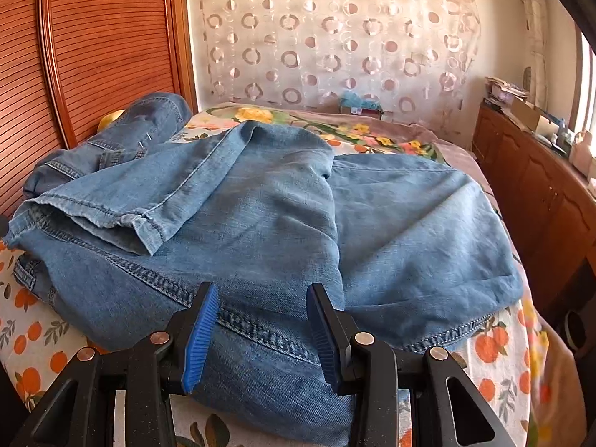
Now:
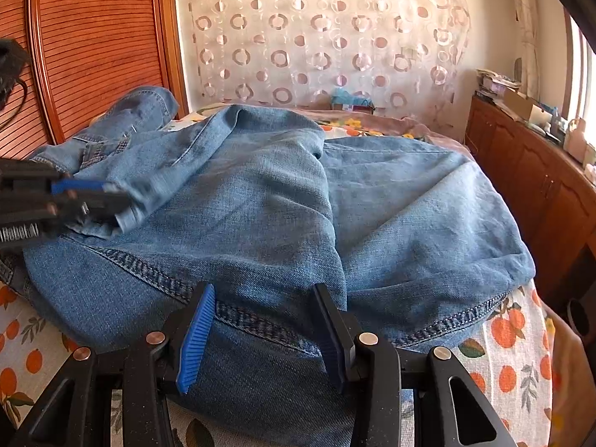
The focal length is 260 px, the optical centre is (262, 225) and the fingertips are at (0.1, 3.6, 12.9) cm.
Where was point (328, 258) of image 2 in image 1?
[331, 274]
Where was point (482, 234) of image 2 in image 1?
[475, 255]
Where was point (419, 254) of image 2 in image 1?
[413, 275]
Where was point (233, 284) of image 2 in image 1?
[246, 296]
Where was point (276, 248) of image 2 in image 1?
[285, 263]
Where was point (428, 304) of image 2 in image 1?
[417, 322]
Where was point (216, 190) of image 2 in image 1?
[233, 208]
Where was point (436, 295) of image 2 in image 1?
[424, 315]
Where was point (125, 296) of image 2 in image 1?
[146, 308]
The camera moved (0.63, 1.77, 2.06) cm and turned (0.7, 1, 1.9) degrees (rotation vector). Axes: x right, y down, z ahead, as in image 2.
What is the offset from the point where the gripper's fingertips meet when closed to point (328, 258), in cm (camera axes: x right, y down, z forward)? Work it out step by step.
In image 1: (331, 274)
Lens distortion: too large to triangulate
Depth ≈ 13.8 cm
Right of the camera = (x - centre x) · depth / focal length = (328 - 262) · 13.8 / 260 = 3.5 cm
Down from the camera = (y - centre y) · depth / focal length = (258 - 225) · 13.8 / 260 = 1.8 cm
From the fingertips = (right, down, depth) - fingertips = (3.5, 1.8, 13.8) - (0.1, 3.6, 12.9) = (3.4, -1.8, 0.9) cm
Between the fingers? maybe
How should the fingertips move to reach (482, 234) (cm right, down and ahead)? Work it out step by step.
In image 1: (475, 255)
Lens distortion: too large to triangulate
Depth ≈ 17.3 cm
Right of the camera ≈ 20.0 cm
Down from the camera ≈ 0.9 cm
From the fingertips = (right, down, depth) - fingertips = (20.0, 0.9, 17.3) - (0.1, 3.6, 12.9) = (19.9, -2.7, 4.4) cm
Between the fingers? no
